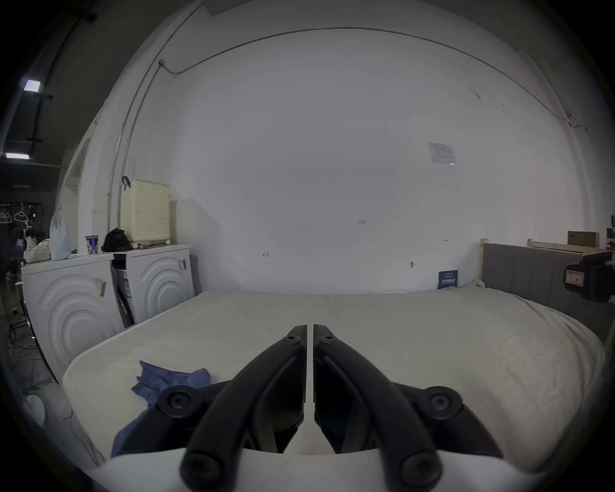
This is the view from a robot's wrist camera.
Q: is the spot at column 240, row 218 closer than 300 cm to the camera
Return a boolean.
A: True
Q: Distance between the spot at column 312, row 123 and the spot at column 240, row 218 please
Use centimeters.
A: Approximately 86.4 cm.
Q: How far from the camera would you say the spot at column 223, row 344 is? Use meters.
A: About 0.549 m.
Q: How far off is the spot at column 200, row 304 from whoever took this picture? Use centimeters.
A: It's roughly 89.9 cm from the lens.
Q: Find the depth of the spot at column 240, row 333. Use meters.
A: The camera is 0.634 m from the spot at column 240, row 333.
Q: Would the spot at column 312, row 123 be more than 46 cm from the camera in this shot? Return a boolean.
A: True
